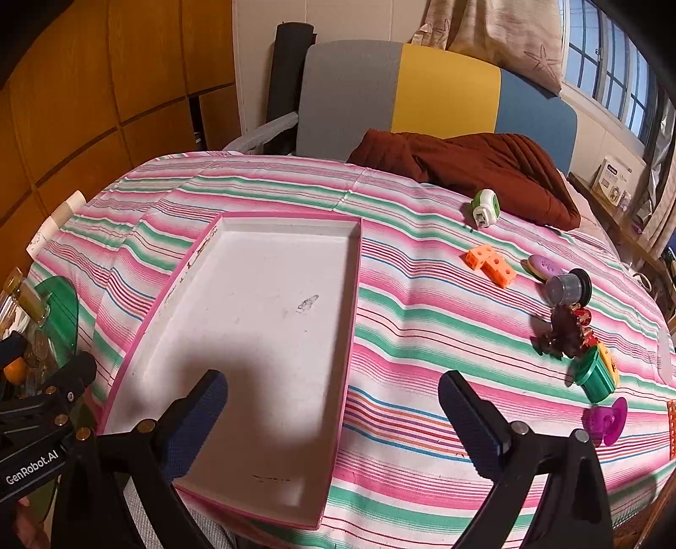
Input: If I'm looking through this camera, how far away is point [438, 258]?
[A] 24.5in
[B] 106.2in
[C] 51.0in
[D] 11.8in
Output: [D]
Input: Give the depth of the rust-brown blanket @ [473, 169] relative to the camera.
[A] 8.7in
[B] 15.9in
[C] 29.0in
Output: [B]
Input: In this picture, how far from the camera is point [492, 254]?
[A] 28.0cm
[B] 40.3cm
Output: [A]
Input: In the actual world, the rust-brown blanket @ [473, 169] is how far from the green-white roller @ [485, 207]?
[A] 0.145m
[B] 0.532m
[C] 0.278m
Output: [A]
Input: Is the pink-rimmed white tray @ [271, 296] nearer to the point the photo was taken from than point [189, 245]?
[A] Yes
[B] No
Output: [A]
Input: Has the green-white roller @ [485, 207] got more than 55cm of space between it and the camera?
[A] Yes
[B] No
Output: [B]
